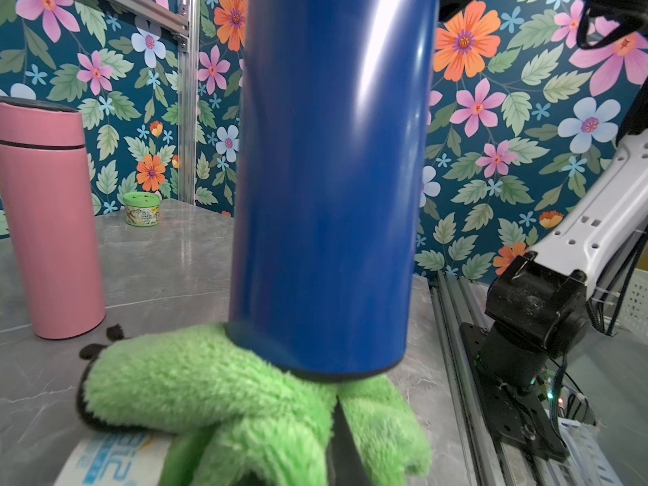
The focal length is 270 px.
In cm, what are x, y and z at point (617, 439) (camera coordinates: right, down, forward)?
(35.0, 21.9, 33.8)

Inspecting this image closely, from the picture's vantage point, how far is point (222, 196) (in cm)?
77.3

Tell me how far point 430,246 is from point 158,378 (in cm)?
63.8

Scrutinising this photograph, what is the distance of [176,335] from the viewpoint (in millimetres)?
82

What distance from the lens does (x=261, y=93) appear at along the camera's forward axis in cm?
7.4

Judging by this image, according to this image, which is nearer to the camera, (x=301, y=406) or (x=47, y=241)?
(x=301, y=406)

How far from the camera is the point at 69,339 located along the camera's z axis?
0.941 ft

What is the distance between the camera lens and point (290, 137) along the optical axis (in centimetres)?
7.1

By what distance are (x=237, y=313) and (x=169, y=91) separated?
78.7 cm

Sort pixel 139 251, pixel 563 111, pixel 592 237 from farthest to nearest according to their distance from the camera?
pixel 563 111 → pixel 139 251 → pixel 592 237

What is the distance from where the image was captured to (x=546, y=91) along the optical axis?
51.5 cm

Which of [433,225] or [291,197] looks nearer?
[291,197]

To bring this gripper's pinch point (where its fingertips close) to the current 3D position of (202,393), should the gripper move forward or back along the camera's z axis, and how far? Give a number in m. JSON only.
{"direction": "back", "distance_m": 0.025}

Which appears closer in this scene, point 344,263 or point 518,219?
point 344,263

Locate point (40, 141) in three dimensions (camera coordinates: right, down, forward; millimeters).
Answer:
(-239, -80, 220)

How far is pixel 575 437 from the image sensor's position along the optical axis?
1.059 feet

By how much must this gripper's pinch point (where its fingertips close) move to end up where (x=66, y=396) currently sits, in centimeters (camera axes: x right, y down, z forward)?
(-22.9, 7.9, 14.0)

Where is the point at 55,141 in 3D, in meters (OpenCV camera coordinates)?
(-0.232, -0.082, 0.225)

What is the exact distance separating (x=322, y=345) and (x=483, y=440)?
4.9 centimetres

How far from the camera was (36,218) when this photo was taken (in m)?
0.237

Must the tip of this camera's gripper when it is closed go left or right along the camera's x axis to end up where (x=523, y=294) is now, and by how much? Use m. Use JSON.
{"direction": "right", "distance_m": 0.222}

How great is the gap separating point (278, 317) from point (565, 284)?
0.337 metres

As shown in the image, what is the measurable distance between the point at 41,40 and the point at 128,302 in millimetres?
430

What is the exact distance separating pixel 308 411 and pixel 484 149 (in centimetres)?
62.6

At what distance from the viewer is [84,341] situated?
0.290 metres

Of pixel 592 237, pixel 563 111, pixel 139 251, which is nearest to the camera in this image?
pixel 592 237

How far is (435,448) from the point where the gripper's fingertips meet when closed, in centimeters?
25.5
